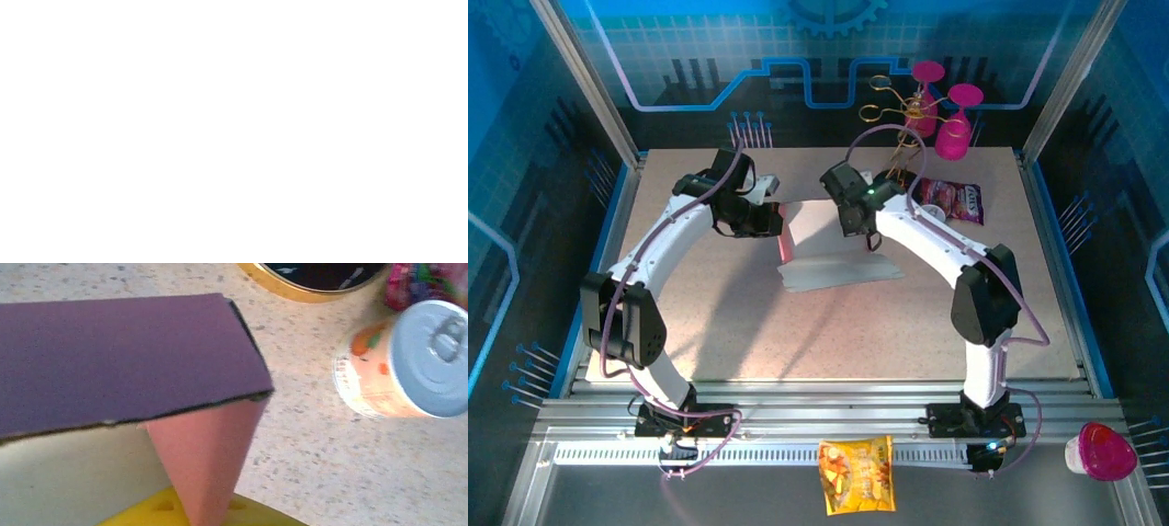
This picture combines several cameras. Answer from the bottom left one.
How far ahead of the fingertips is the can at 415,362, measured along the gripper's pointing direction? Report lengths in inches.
Around 5.3 inches.
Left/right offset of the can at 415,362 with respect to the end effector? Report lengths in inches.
5.3 inches right.
